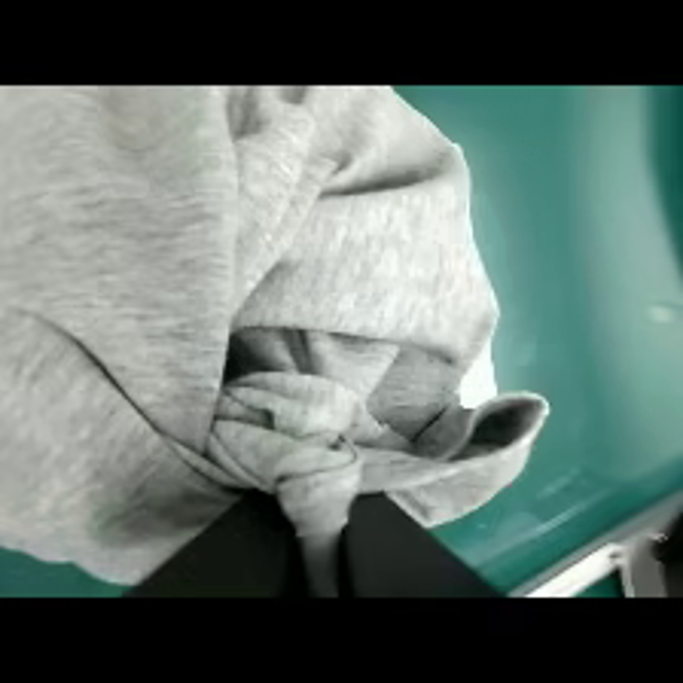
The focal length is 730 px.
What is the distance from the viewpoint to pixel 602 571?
0.580m

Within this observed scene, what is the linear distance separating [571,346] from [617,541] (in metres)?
0.169

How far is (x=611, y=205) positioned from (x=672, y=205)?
7.0cm

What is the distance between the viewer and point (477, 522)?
0.527 m

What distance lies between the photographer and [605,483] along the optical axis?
0.587 metres

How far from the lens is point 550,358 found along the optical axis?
21.37 inches

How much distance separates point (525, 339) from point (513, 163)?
4.92 inches

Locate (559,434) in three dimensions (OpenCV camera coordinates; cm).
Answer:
(18.3, 6.2, 55.7)

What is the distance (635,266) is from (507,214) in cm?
13.8

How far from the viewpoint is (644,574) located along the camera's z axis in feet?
1.984

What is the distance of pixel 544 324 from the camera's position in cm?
53.6

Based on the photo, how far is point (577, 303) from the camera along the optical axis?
0.549 metres

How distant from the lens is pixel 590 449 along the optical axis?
22.62 inches

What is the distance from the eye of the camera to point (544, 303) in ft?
1.750

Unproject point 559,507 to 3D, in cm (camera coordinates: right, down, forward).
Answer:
(18.6, 11.9, 56.5)

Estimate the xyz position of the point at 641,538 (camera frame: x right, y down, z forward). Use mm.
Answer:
(265, 152, 601)

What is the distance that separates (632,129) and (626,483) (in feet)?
0.922

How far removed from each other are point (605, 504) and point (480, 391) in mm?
171
